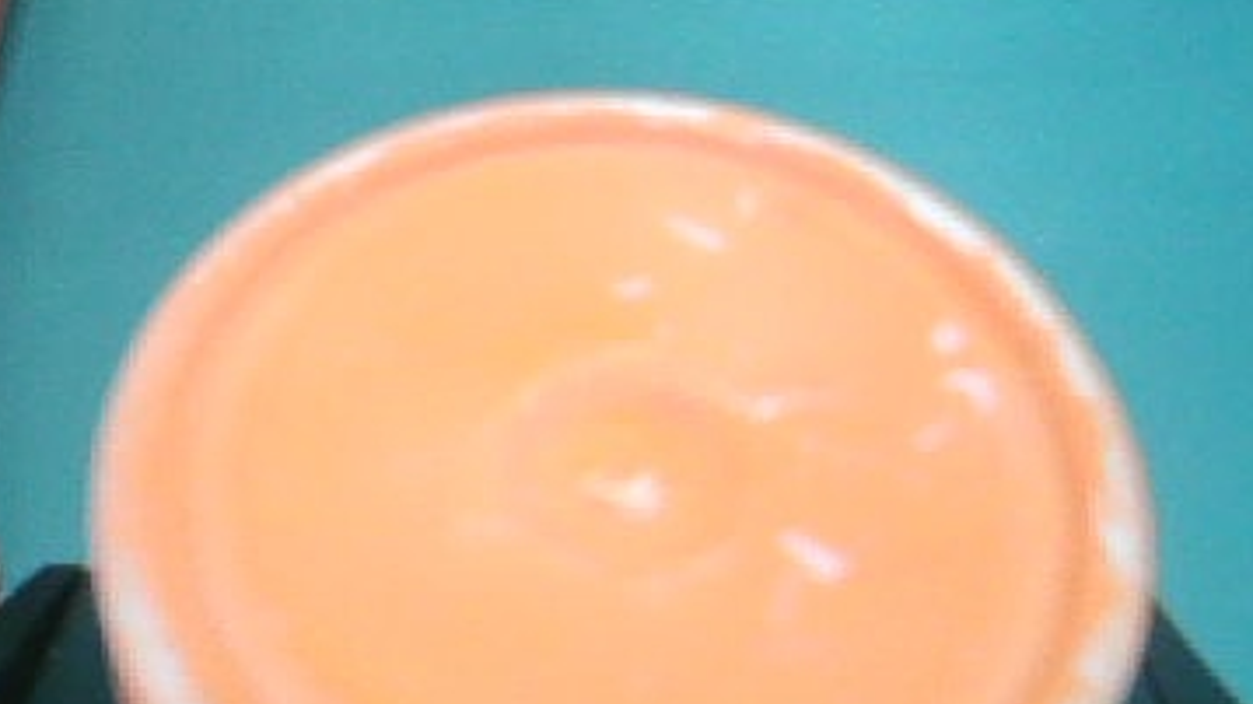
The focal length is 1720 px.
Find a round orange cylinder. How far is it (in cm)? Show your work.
Pixel: (628, 506)
Edges: (96, 595), (1149, 595)
Apparent span = 1149 - 96 = 1053 px
Actual span ≈ 5.2 cm
Depth = focal length × actual span / apparent span = 1720 × 5.2 / 1053 = 8.5 cm
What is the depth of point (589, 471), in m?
0.088
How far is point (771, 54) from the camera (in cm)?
183.4
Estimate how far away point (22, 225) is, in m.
1.592
